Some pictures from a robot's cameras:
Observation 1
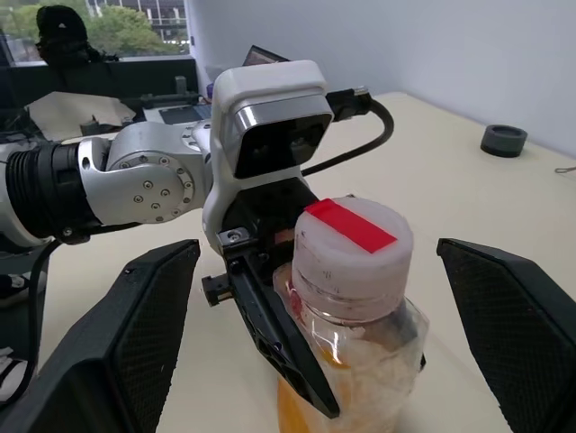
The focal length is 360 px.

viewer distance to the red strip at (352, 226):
11.8 cm
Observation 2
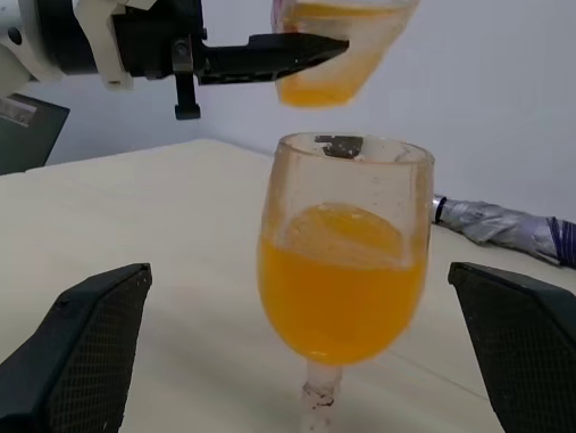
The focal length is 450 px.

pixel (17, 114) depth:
99.3 cm
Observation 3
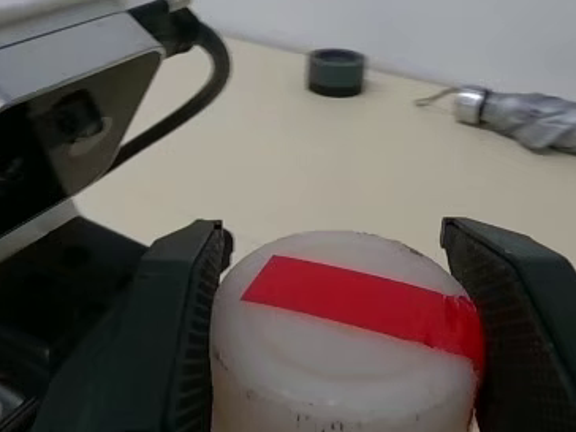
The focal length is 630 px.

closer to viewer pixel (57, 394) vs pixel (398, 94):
pixel (57, 394)
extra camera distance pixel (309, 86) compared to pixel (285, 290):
59.2 cm
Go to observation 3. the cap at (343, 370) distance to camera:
7.7 cm
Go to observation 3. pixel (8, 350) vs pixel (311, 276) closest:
pixel (311, 276)
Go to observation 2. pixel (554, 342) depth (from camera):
7.1 cm
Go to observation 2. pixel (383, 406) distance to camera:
28.5 cm
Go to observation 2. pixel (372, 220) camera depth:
17.8 cm
